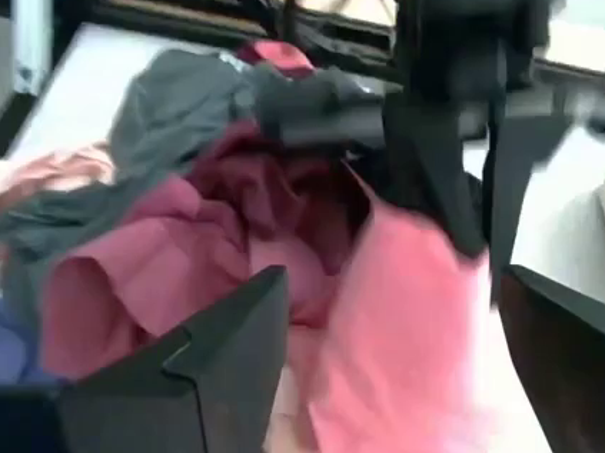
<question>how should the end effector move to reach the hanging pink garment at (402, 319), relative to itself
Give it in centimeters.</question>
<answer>1.1 cm to the right, 5.4 cm down and 6.9 cm forward</answer>
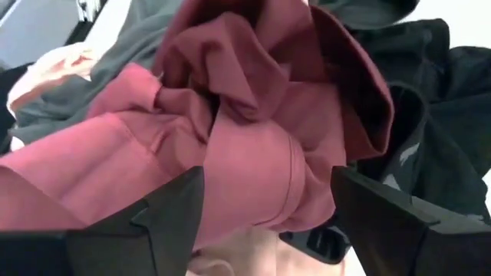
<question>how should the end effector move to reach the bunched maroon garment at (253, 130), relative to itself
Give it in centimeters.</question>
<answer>0.6 cm to the left, 1.6 cm up and 1.9 cm forward</answer>
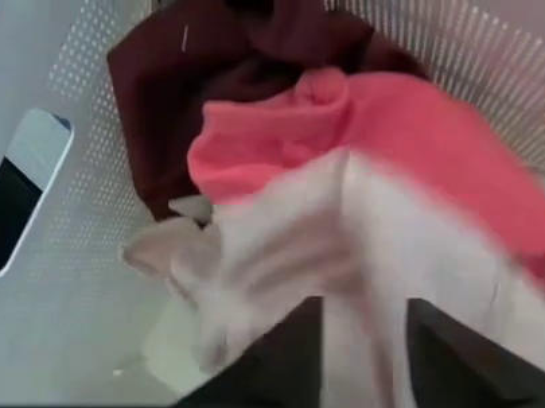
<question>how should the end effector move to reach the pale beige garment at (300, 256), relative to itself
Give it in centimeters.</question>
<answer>1.9 cm to the left, 0.2 cm up and 3.4 cm forward</answer>
